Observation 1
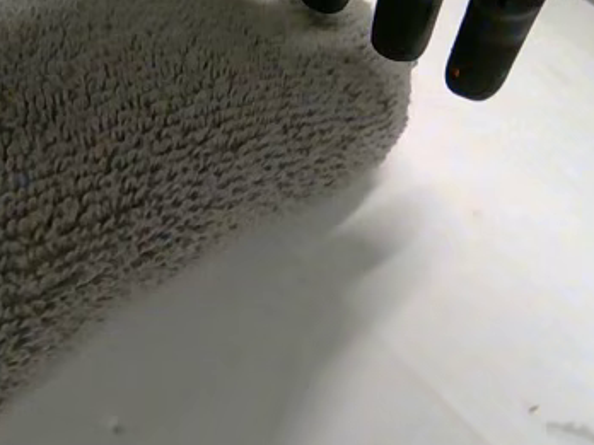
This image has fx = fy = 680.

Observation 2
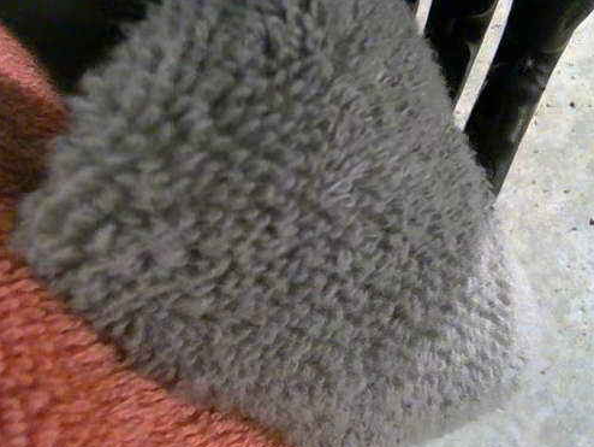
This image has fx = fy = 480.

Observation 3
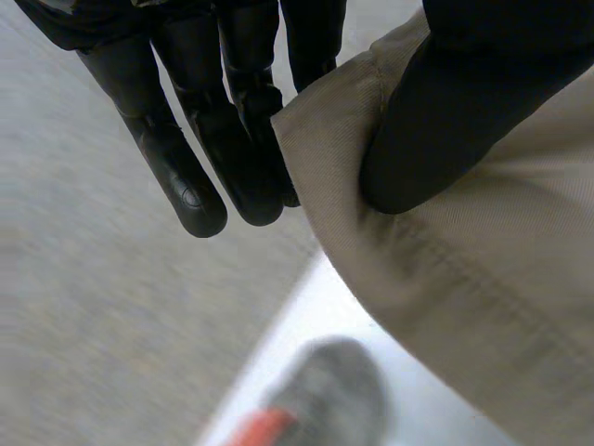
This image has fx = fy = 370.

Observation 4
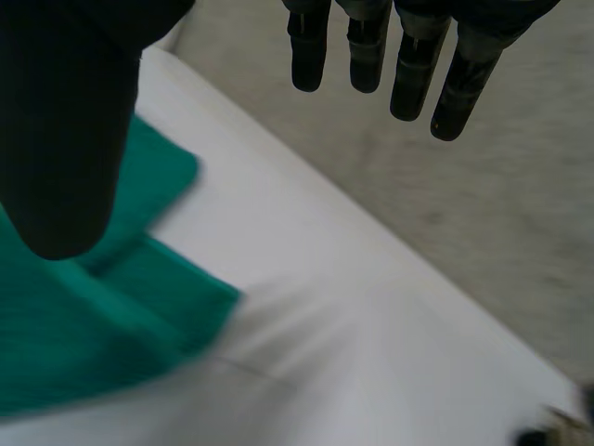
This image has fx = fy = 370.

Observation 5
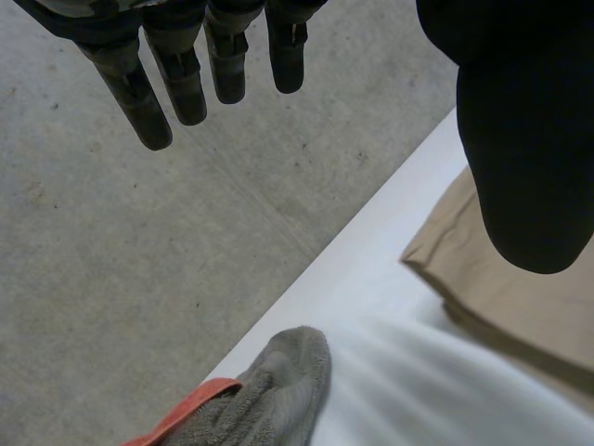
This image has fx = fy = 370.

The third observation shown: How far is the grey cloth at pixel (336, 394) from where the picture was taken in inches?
about 13.7 in
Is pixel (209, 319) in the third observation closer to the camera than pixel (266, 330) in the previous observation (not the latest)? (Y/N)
N
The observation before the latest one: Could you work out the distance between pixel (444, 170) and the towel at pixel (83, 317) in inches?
about 23.3 in
